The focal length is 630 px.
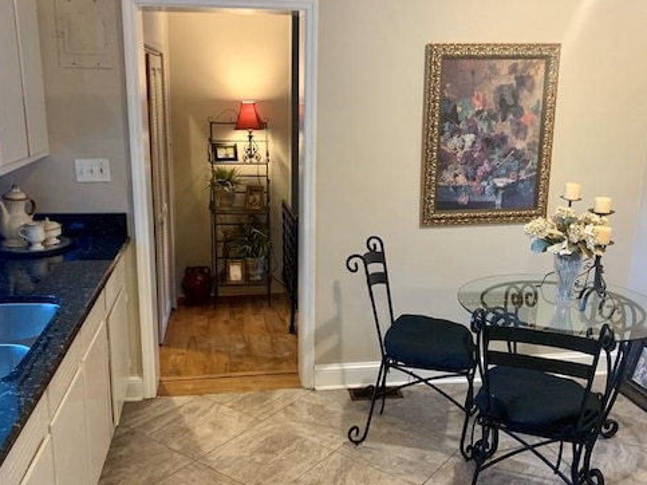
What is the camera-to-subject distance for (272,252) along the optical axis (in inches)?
202

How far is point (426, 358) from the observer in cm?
278

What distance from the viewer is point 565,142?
11.0 ft

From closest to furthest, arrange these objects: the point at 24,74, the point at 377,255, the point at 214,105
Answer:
the point at 24,74 < the point at 377,255 < the point at 214,105

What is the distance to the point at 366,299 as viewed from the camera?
341 centimetres

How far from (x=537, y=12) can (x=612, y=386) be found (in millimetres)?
1855

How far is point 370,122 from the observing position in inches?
125

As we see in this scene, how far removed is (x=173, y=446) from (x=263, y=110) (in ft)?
9.44

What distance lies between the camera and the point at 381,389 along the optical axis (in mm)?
3363

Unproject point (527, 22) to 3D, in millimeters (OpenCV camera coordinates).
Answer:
(1018, -1101, 3179)

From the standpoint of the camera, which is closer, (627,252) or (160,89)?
(627,252)

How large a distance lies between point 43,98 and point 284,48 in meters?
2.38

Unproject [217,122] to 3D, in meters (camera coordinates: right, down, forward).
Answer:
(-0.82, -0.93, 4.93)

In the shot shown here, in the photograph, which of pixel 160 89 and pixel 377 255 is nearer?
pixel 377 255

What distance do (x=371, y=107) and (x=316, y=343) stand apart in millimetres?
1280

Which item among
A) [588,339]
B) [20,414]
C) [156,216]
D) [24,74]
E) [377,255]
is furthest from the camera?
[156,216]

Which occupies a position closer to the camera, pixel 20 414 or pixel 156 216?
pixel 20 414

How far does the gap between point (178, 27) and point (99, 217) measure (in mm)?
2220

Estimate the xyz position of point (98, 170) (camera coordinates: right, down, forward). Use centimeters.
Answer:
(-108, -34, 306)

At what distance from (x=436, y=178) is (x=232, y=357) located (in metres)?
1.67

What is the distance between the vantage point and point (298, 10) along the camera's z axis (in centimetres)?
302

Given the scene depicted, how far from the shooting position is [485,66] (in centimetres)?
318

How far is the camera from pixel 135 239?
316 centimetres
